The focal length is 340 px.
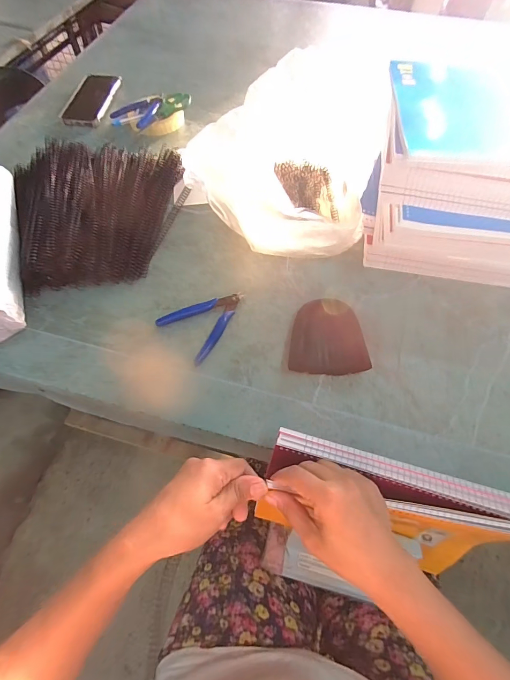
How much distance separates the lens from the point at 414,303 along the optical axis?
48.5 centimetres

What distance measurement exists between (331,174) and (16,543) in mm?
1417

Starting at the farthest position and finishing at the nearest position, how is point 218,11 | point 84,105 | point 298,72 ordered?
point 218,11
point 84,105
point 298,72

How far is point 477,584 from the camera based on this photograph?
1.03 meters

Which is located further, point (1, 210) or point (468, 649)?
point (1, 210)

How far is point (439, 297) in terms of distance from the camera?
490 millimetres

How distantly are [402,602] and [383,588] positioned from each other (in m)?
0.02

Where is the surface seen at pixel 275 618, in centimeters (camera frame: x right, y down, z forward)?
(2.6, 35.6, 43.4)

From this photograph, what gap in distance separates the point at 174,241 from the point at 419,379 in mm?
411

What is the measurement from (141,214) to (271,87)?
29.1cm

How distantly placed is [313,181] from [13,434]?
4.352ft

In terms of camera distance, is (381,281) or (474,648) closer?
(474,648)

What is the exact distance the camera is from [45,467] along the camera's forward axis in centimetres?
119.8

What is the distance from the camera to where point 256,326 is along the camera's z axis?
46.8cm

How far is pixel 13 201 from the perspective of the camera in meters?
0.54

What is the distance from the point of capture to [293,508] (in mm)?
302

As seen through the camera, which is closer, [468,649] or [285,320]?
[468,649]

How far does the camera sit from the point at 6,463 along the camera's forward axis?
1203 millimetres

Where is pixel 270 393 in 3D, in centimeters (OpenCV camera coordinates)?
(2.0, 6.7, 42.1)

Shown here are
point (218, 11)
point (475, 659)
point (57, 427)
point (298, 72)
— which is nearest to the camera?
point (475, 659)

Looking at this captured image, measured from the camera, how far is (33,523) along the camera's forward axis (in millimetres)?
1128

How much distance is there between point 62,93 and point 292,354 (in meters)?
0.84

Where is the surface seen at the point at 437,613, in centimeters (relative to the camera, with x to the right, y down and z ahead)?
(14.0, 21.0, 26.1)
